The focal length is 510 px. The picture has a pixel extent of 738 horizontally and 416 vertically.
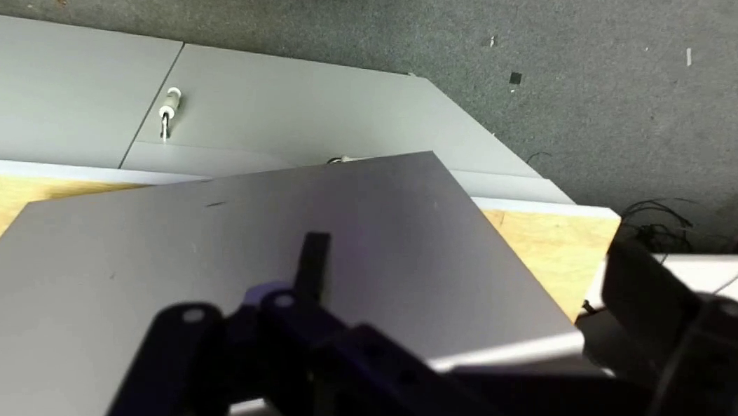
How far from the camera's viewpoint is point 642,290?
5.43 inches

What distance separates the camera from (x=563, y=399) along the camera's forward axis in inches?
3.57

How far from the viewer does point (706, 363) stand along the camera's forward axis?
3.52 inches

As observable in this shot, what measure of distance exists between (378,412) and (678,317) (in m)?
0.082

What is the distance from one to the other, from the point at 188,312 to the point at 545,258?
583 millimetres

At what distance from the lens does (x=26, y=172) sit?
0.519 m

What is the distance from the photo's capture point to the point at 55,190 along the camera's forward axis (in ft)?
1.720

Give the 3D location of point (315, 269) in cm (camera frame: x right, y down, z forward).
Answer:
(-1.5, 1.7, 14.2)

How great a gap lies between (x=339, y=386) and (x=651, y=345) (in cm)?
8.8

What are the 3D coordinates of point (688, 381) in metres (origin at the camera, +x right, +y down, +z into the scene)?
(0.052, 0.028, 0.085)

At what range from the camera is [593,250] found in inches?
25.38

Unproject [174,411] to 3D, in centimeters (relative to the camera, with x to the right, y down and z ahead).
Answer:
(-3.4, 3.5, 8.8)

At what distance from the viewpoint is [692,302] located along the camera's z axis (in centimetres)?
12.3

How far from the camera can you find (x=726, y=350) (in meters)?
0.093

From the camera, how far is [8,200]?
1.705 ft
